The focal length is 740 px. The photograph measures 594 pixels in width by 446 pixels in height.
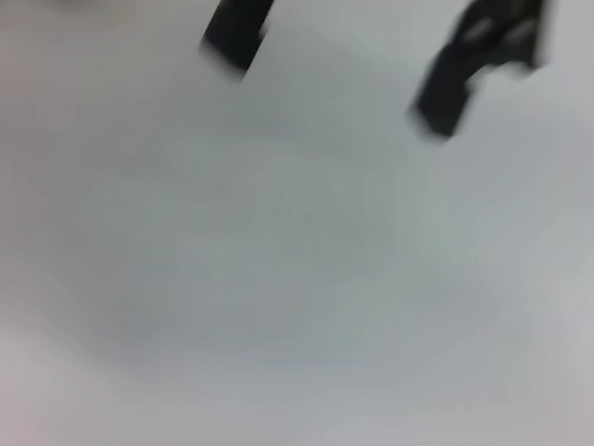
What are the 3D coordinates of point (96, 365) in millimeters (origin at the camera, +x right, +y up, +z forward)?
(-79, -56, 288)

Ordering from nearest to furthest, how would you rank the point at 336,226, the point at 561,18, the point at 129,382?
the point at 129,382 → the point at 336,226 → the point at 561,18

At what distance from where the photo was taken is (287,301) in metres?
0.31

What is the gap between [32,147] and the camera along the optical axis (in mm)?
335

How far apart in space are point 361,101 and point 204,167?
90 millimetres

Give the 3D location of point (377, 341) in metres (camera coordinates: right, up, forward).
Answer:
(0.034, -0.050, 0.310)

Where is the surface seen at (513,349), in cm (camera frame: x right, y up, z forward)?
(9.1, -5.4, 31.7)

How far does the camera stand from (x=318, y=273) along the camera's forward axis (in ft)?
1.06

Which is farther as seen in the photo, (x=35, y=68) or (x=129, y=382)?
(x=35, y=68)

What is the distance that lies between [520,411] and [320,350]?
0.274ft

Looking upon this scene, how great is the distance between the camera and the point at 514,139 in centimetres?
37.5

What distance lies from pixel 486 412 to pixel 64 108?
0.23m

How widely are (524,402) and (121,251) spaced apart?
17.8 centimetres

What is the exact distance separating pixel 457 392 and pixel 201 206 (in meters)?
0.14

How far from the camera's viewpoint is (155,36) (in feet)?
1.24

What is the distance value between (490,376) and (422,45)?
182mm

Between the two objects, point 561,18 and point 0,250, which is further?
point 561,18

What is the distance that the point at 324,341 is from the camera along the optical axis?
0.31 meters

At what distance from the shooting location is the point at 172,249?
31.9cm

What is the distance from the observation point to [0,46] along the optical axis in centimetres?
36.1

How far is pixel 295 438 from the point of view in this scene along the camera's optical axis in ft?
0.94

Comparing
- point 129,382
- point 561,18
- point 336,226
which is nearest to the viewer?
point 129,382

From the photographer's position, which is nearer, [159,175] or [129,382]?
[129,382]
